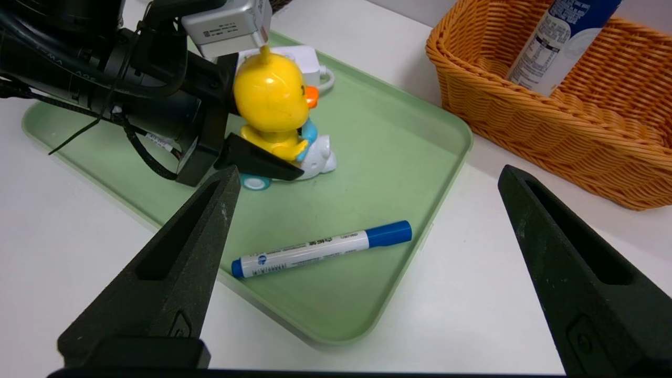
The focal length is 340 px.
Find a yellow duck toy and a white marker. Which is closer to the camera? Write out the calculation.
Yellow duck toy: pixel (270, 100), depth ≈ 23.1 cm
White marker: pixel (319, 248), depth ≈ 26.5 cm
Depths: 23.1 < 26.5
Answer: yellow duck toy
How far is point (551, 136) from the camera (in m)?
0.305
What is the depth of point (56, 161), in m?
0.313
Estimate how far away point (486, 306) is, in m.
0.267
